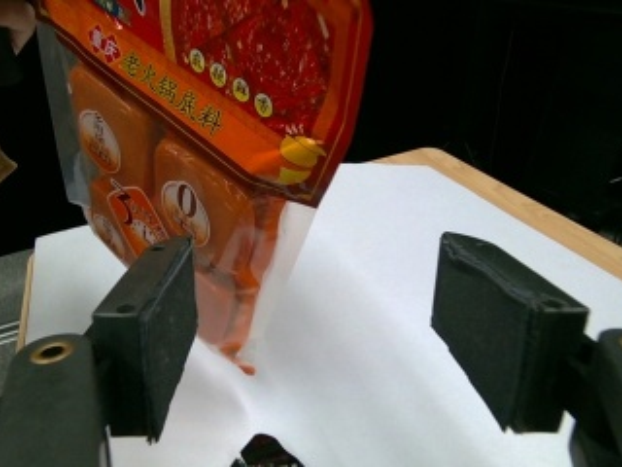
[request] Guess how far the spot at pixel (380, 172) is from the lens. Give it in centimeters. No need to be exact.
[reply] 58 centimeters
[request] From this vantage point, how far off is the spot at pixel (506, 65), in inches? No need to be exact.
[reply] 55 inches
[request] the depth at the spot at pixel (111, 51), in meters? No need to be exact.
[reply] 0.18 meters
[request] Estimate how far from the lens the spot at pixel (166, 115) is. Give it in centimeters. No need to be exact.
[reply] 17 centimeters
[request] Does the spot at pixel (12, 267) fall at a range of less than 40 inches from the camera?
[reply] no
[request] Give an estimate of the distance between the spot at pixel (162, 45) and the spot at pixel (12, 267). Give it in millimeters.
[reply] 1701 millimeters
